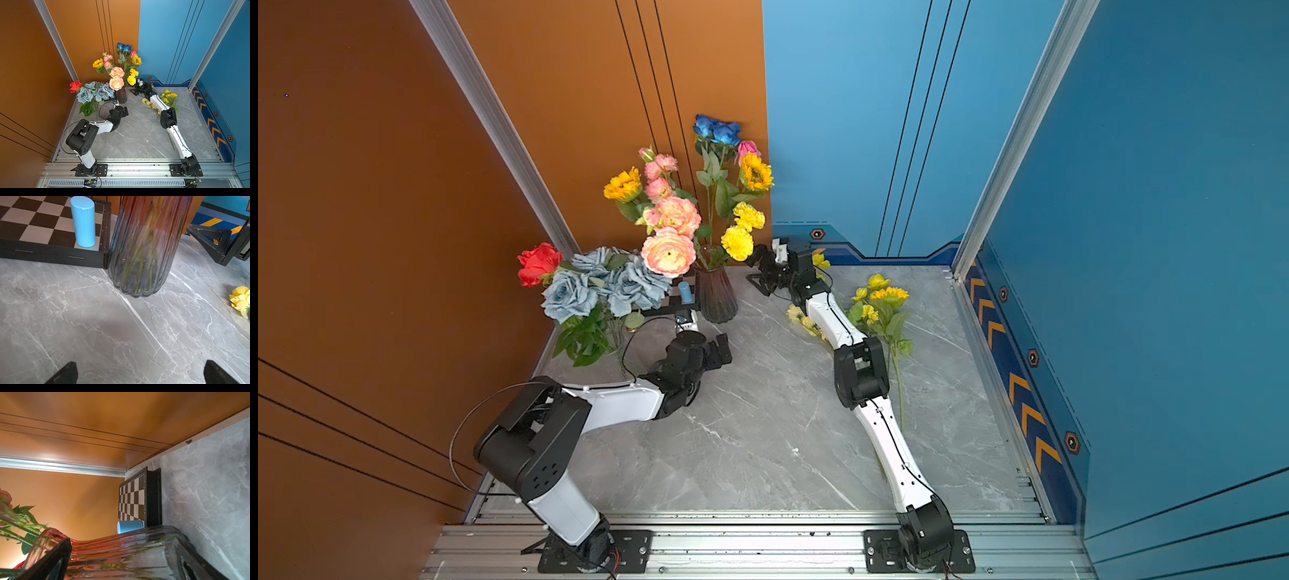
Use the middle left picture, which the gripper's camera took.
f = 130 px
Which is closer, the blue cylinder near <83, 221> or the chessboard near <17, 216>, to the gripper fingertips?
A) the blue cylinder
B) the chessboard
A
